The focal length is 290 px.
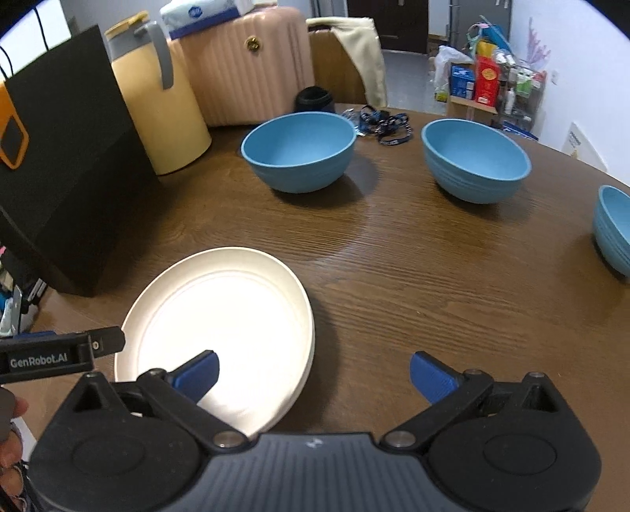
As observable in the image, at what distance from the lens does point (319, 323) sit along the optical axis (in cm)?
29.2

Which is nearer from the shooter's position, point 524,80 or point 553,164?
point 553,164

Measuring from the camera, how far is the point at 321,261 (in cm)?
33.4

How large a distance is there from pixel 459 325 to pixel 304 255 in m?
0.190

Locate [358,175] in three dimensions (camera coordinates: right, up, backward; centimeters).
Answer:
(6.4, 16.2, -41.2)

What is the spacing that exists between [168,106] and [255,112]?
0.575 ft

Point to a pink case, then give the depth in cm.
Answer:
[244,67], 41.3 cm

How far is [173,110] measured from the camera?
1.317ft

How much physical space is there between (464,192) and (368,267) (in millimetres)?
161

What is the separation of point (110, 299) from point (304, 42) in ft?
1.853

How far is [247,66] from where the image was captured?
0.411 m

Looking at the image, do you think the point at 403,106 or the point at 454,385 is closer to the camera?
the point at 454,385

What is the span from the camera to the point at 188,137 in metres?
0.456

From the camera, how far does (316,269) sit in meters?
0.328

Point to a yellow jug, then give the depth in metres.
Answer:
(158,99), 0.368 metres

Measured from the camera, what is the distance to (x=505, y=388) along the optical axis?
77 mm

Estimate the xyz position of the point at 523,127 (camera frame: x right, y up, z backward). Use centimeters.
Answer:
(142.0, 106.6, -140.9)

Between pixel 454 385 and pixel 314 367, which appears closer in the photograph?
pixel 454 385

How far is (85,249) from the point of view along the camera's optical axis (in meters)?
0.323
